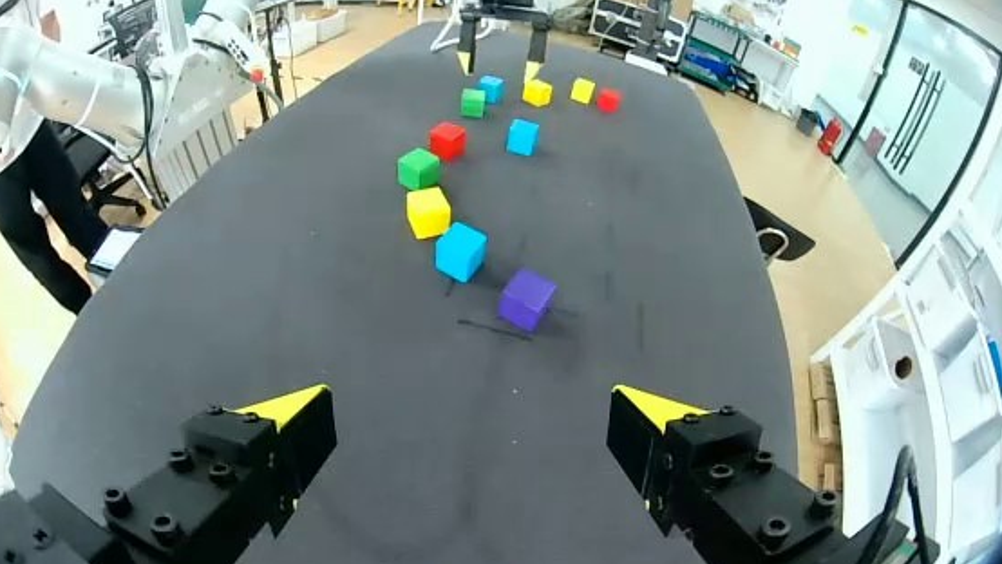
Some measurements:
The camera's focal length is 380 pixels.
> Picture-wise, does getting the purple cube at column 529, row 293 to the yellow cube at column 427, row 208 require moving it down or up?
A. down B. up
B. up
> With an aperture of 2 centimetres, is the gripper wide enough for the purple cube at column 529, row 293?
A. No B. Yes
A. No
> Down or up in the picture: which way must the red cube at column 447, row 136 go to end up at the blue cube at column 460, row 252?
A. up B. down
B. down
